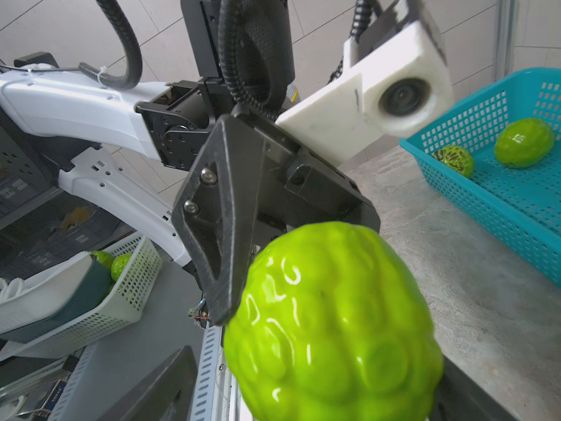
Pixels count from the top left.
Where does the ribbed black hose located at (122, 83) sit laterally compared with the fingertips? 17.0 centimetres to the left
What's the remaining forward stroke to the ribbed black hose located at (122, 83)? 18.8 centimetres
If I want the jaws centered on the ribbed black hose located at (122, 83) vertically in the wrist view, how far up or down do I go? 9.5 centimetres up
